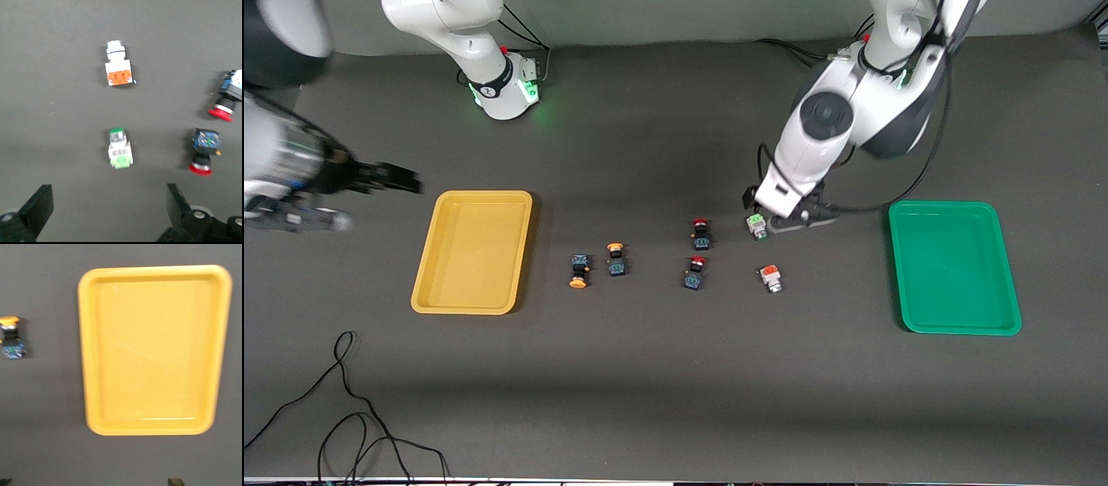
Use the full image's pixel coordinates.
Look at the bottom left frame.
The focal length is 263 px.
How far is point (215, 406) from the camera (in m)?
0.567
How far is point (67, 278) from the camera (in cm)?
48.3
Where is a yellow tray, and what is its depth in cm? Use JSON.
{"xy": [154, 273], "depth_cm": 44.6}
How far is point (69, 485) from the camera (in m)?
0.675
